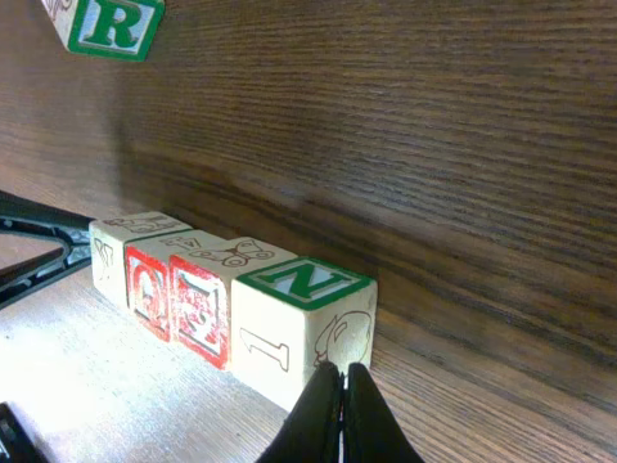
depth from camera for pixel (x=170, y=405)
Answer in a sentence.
The distance from the camera to pixel (x=170, y=405) is 224 mm.
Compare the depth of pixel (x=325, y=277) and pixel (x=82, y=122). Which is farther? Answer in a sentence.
Looking at pixel (x=325, y=277) and pixel (x=82, y=122), the one further back is pixel (x=82, y=122).
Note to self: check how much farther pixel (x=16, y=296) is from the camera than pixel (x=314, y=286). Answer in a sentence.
Subtracting the depth of pixel (x=314, y=286) from that of pixel (x=16, y=296) gives 63 mm.
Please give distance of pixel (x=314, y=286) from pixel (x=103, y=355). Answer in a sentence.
The distance of pixel (x=314, y=286) from pixel (x=103, y=355) is about 220 mm.
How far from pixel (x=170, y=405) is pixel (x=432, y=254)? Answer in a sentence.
The Euclidean distance from pixel (x=432, y=254) to pixel (x=170, y=405) measures 179 mm.
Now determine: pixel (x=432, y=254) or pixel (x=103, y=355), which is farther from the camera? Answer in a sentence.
Of the two, pixel (x=432, y=254) and pixel (x=103, y=355), the farther is pixel (x=103, y=355).
